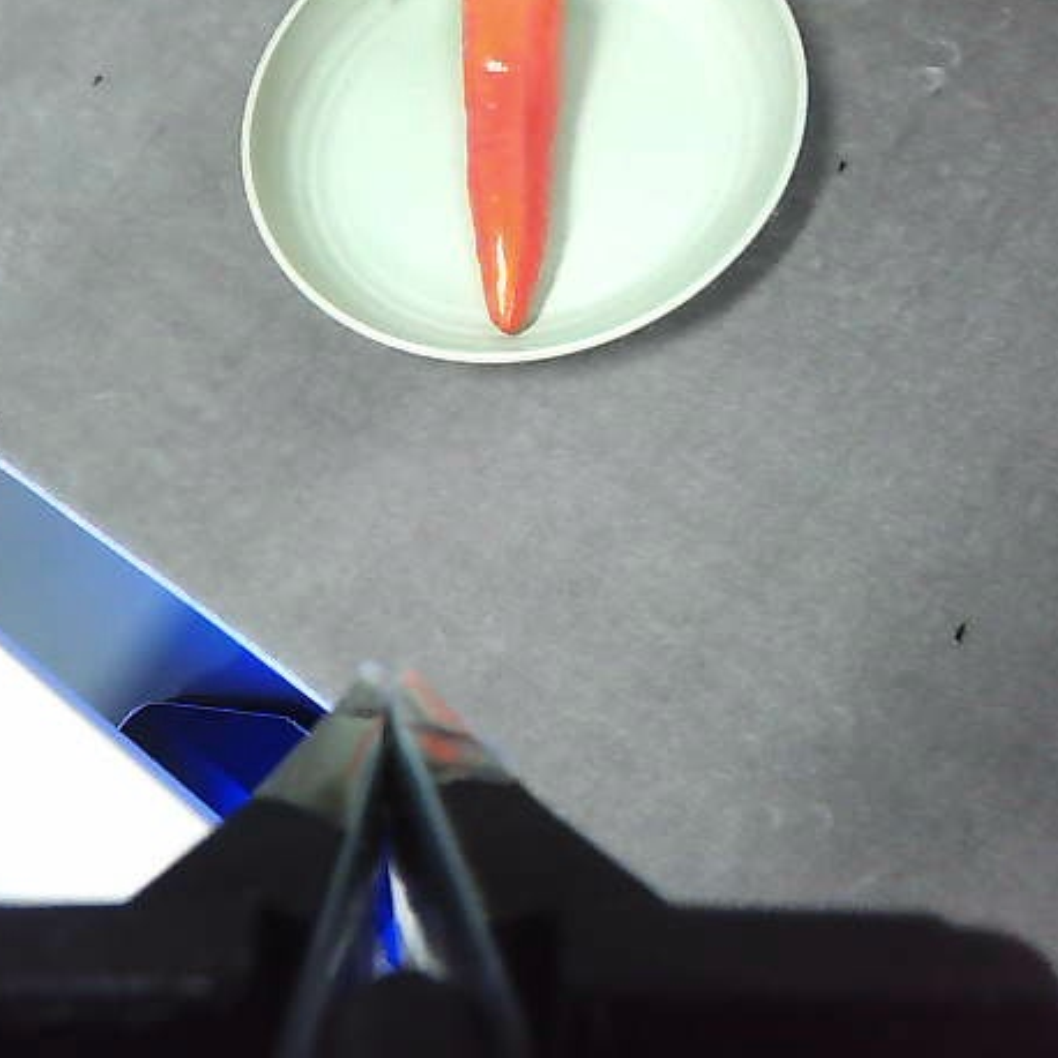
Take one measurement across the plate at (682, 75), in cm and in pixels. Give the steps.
Physical size ~ 19.3 cm
Edge pixels: (243, 155), (795, 155)
Size in pixels = 795 - 243 = 552 px
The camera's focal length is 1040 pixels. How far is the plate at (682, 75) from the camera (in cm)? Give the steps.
Distance = focal length * physical size / size in pixels = 1040 * 19.3 / 552 = 36.4 cm
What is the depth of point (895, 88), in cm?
36.8
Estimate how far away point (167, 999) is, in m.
0.052
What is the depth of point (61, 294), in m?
0.412
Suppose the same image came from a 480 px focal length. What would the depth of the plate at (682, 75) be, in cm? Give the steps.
Distance = focal length * physical size / size in pixels = 480 * 19.3 / 552 = 16.8 cm
